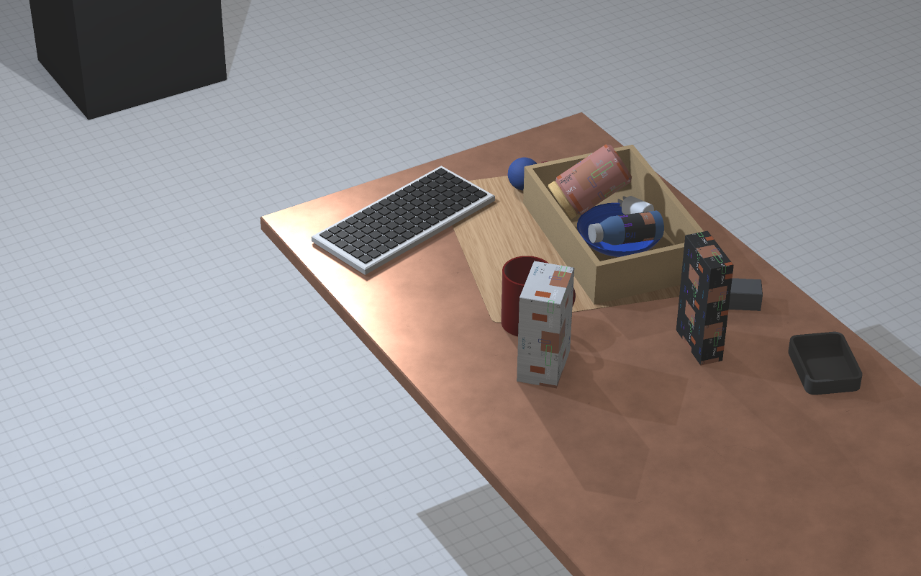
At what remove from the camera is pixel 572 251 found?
303.2 cm

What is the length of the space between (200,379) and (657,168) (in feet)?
4.28

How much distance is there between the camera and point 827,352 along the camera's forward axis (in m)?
2.89

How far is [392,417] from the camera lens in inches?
151.87

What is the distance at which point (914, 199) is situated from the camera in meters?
4.50

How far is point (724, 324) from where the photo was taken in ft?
9.30

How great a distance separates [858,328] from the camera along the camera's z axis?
13.456 feet

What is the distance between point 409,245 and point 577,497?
0.63 m

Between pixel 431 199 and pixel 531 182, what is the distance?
17.5 cm

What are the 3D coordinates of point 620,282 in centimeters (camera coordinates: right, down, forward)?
(25.3, -0.9, 298.1)

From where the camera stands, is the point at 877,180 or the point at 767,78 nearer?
the point at 877,180

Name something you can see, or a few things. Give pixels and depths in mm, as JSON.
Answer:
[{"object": "box", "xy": [545, 324], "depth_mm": 2758}]

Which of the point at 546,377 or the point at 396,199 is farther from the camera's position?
the point at 396,199

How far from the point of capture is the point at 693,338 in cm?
287.3

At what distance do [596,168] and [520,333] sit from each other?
1.385 ft

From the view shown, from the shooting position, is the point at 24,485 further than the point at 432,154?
No

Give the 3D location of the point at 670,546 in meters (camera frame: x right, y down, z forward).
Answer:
(0.285, 0.350, 2.563)

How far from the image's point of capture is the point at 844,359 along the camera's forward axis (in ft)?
9.45
